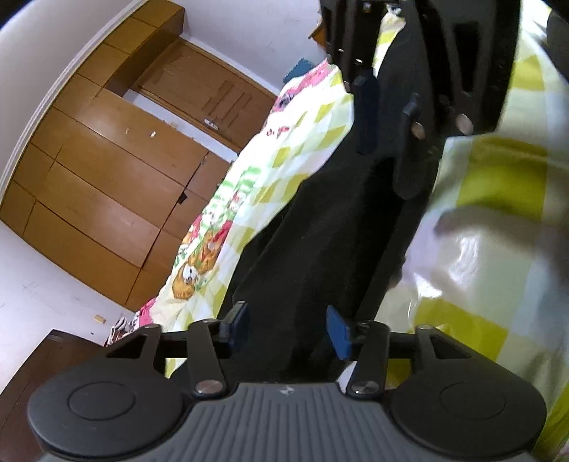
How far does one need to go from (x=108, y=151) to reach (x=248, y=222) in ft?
7.154

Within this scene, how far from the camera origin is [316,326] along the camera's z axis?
181 mm

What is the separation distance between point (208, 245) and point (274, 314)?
1.926 feet

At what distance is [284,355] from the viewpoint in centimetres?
18.6

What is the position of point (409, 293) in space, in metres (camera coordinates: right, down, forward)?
(0.072, 0.027, 0.144)

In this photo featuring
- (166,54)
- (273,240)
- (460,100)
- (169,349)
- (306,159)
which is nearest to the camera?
(460,100)

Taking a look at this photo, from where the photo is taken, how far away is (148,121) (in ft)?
6.599

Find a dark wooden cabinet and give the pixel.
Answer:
(46, 355)

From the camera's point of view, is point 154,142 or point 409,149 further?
point 154,142

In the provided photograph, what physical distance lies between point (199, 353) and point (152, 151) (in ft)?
8.131

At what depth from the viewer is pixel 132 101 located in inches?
91.45

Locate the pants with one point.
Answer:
(320,242)

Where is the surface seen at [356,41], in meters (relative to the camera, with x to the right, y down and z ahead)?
(0.038, -0.113, 0.110)

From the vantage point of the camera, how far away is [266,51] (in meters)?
2.301

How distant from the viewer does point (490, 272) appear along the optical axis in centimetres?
10.4

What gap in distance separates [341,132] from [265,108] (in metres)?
2.948

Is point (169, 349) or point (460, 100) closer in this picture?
point (460, 100)

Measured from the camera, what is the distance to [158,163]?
2104 millimetres

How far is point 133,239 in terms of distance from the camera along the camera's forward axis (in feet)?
6.893
